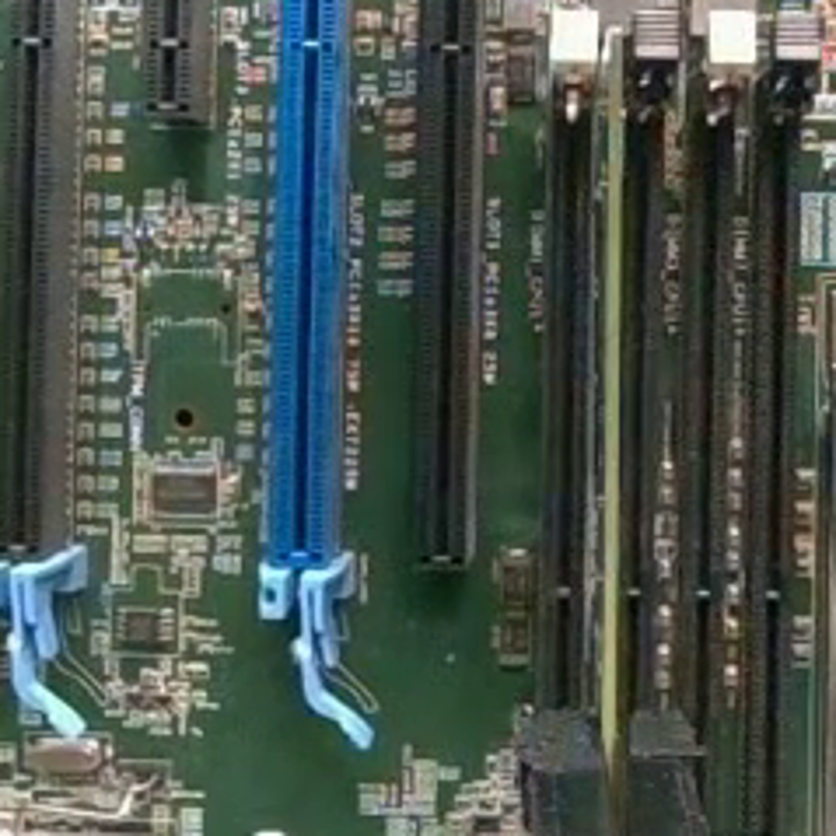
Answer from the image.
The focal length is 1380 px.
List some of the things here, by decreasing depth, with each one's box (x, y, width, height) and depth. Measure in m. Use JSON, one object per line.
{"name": "black memory slot", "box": [742, 101, 63, 735], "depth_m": 0.209}
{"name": "black memory slot", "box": [675, 87, 70, 655], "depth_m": 0.209}
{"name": "black memory slot", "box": [619, 105, 49, 605], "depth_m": 0.208}
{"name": "black memory slot", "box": [535, 105, 63, 605], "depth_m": 0.208}

